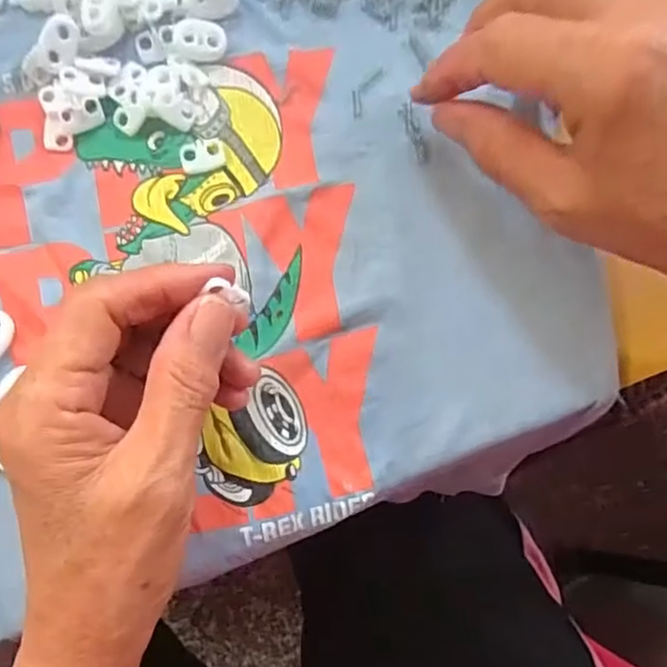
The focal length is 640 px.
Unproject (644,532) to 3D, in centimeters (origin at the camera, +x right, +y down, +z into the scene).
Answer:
(36.8, 24.0, 79.2)

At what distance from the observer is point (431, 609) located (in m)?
0.391

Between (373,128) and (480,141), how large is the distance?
0.055 metres

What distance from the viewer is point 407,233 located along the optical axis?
282 millimetres

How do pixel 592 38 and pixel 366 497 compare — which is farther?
pixel 366 497

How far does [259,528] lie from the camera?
9.80 inches

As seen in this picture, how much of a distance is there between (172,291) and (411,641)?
0.946ft

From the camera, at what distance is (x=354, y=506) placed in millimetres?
258

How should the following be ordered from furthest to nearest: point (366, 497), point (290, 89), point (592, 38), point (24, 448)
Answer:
point (290, 89)
point (366, 497)
point (592, 38)
point (24, 448)

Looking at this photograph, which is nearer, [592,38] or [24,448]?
[24,448]

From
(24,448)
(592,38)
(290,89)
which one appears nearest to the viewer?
(24,448)

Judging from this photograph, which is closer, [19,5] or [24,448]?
[24,448]

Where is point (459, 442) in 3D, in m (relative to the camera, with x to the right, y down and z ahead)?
(0.051, 0.045, 0.267)

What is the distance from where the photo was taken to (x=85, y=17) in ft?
0.894

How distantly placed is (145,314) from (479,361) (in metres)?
0.141

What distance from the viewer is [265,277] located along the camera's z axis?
27.3cm

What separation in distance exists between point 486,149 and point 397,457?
12.1 centimetres

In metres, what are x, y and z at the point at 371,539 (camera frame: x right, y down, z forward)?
(0.025, 0.132, 0.407)

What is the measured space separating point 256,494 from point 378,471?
0.050 m

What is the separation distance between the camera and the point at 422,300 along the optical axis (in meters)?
0.276

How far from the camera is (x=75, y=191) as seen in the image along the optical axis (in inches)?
10.59

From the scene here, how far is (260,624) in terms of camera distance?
2.411 ft

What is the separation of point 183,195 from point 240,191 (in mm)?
24
